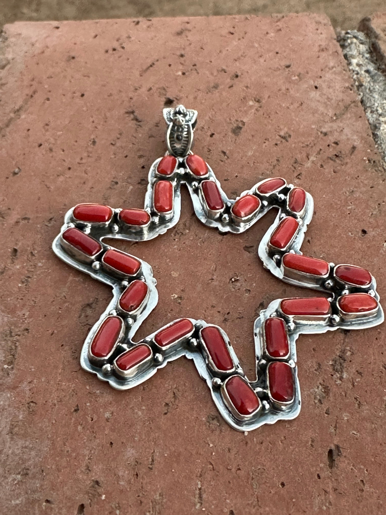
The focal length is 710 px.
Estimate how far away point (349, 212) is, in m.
0.17
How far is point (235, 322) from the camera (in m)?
0.16
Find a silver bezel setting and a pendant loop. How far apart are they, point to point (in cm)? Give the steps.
Silver bezel setting: at (117, 342), depth ≈ 15.0 cm
Pendant loop: at (180, 130), depth ≈ 17.4 cm
Gap in the image plane ≈ 5.1 cm
Depth gap = 17.4 - 15.0 = 2.4 cm
Straight-line distance = √(gap in the image plane² + depth gap²) = √(5.1² + 2.4²) = 5.6 cm
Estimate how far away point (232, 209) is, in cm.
16.7
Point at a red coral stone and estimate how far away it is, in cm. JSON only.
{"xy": [306, 306], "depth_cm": 15.5}
